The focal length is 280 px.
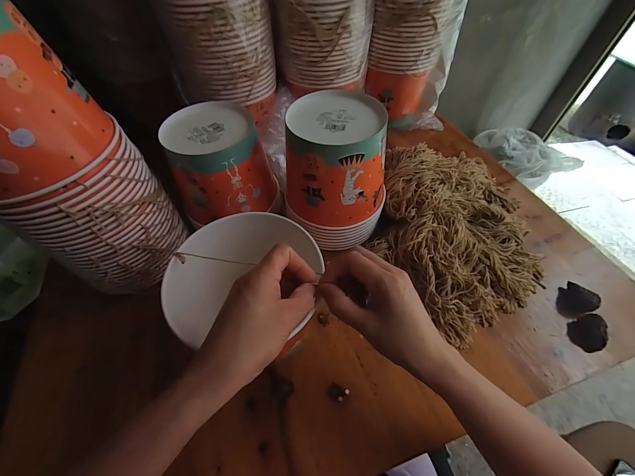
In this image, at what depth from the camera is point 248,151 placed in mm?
383

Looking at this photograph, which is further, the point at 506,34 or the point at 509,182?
the point at 506,34

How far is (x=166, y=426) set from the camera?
0.573ft

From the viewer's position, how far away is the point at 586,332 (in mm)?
358

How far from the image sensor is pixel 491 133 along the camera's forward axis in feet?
3.626

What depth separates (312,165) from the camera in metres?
0.341

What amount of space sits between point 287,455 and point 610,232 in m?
1.860

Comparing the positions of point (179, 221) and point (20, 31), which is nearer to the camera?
point (20, 31)

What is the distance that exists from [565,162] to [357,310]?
1.135 meters

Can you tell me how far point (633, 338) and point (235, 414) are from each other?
52.4 cm

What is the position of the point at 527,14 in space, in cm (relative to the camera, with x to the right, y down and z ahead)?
(64.5, -68.8, 85.2)

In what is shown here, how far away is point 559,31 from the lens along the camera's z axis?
933mm

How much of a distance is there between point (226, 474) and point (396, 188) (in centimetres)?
43.3

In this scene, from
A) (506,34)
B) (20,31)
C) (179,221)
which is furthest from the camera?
(506,34)

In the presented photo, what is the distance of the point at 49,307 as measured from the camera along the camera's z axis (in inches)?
15.17

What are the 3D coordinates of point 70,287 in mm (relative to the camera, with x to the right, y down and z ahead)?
(-346, 70, 388)

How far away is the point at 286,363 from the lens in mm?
361

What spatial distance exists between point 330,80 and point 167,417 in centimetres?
52.5

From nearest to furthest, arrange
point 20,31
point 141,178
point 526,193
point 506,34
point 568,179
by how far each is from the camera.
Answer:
point 20,31 < point 141,178 < point 526,193 < point 506,34 < point 568,179

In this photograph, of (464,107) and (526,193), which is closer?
(526,193)

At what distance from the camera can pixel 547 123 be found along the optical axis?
117.8 centimetres

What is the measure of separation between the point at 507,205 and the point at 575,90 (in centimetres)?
99.9

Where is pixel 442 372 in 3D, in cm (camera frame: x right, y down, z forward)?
(10.4, 11.2, 22.9)
